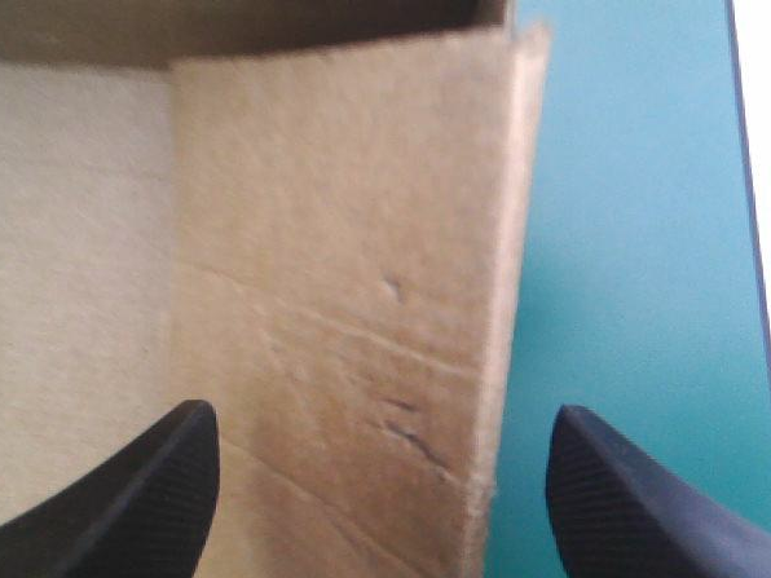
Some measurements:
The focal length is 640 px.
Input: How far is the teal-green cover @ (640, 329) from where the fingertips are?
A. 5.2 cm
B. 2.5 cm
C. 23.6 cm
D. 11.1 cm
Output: D. 11.1 cm
